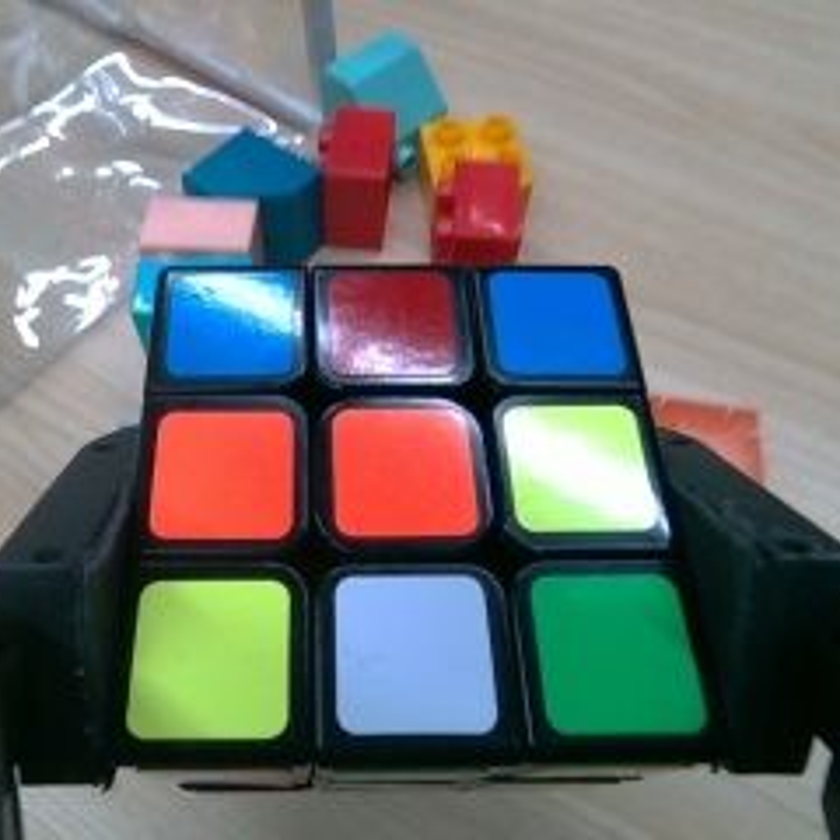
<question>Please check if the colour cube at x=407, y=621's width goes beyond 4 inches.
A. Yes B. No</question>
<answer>B.</answer>
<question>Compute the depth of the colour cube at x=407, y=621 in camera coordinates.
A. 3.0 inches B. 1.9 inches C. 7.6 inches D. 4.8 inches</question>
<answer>A.</answer>
